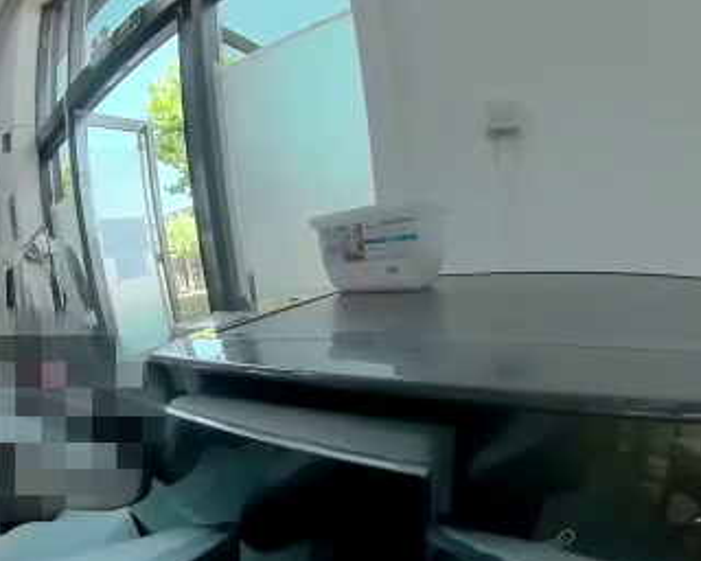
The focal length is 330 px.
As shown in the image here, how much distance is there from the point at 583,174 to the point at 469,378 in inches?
36.48

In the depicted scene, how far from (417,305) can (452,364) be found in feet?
0.340

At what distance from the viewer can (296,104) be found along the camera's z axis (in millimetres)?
1431

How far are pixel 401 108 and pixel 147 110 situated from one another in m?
2.616

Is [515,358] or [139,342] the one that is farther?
[139,342]

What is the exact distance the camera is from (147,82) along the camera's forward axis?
2.205m

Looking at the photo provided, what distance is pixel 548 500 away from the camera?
3.07 inches

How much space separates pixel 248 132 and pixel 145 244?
1813 mm

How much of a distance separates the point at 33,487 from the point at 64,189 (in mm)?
3662

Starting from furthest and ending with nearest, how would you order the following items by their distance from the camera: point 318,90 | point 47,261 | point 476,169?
point 47,261
point 318,90
point 476,169

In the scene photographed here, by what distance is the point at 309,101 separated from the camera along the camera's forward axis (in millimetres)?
1400

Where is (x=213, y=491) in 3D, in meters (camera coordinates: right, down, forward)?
(-0.049, 0.072, 0.094)

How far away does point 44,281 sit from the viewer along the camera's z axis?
197.7cm

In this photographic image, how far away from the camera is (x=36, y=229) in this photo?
262.7cm

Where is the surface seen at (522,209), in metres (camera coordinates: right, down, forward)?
(0.449, -0.202, 0.847)

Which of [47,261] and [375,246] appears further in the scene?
[47,261]

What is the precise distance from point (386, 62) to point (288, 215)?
2.484 ft

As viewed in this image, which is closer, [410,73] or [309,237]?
[410,73]

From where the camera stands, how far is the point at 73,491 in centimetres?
8.5

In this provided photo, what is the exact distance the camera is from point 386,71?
95.1 cm

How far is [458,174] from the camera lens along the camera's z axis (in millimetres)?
909

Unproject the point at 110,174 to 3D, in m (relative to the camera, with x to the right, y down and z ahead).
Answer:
(-2.003, -1.014, 2.490)

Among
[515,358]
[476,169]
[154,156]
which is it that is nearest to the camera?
[515,358]
